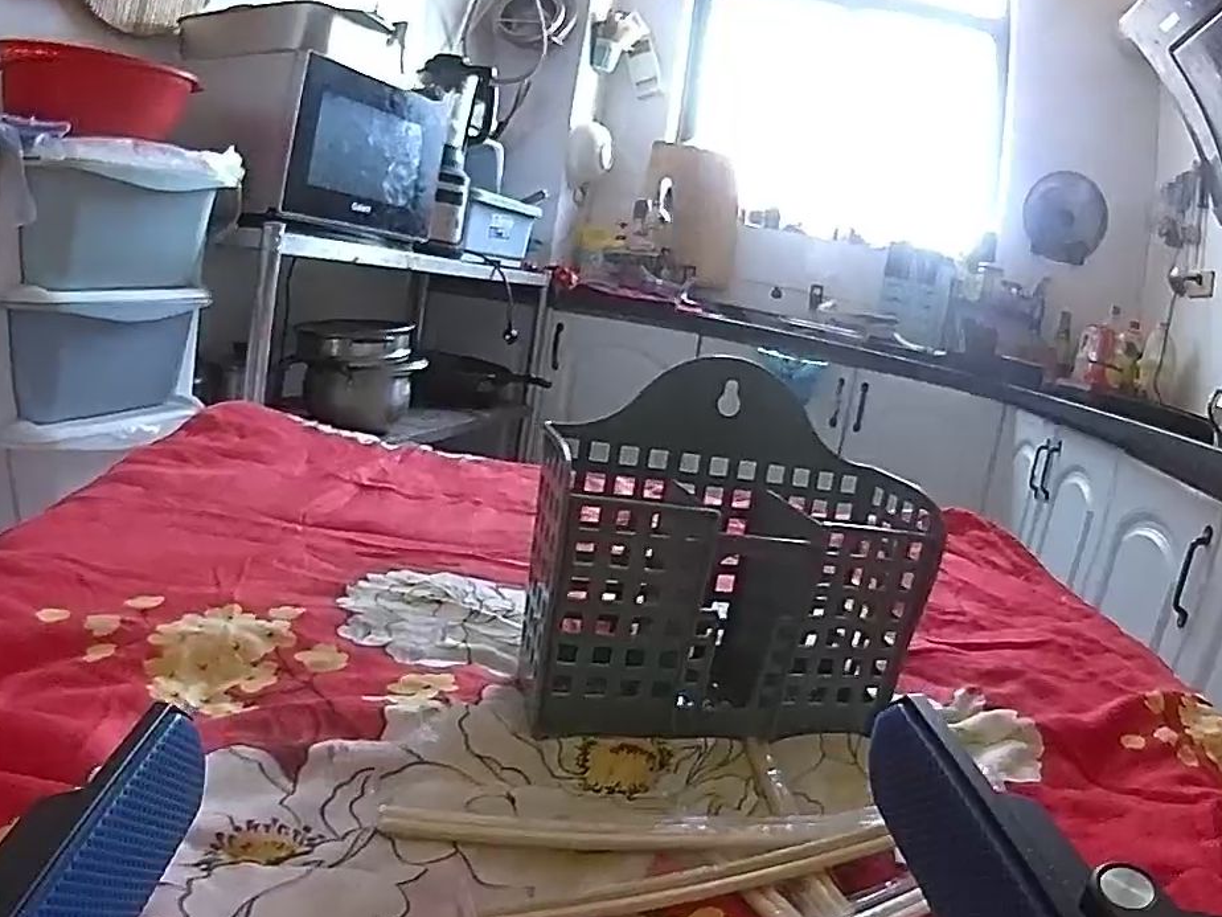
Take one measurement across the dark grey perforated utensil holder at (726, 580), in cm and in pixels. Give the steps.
True size ≈ 17.3 cm
Edge pixels: (731, 736), (734, 360)
Apparent size = √((734 − 731)² + (736 − 360)²) = 376 px
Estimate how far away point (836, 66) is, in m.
2.352
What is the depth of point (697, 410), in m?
0.376
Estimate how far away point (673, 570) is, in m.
0.318
